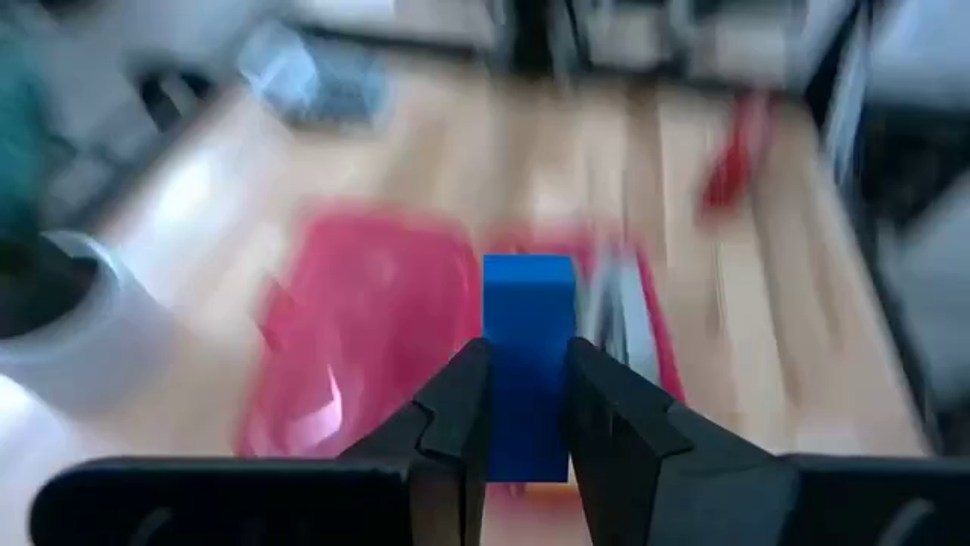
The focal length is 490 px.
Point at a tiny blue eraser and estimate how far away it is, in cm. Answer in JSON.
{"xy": [528, 357], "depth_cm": 9.6}
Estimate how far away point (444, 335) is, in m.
0.396
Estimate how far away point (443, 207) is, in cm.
49.3
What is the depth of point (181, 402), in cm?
36.1
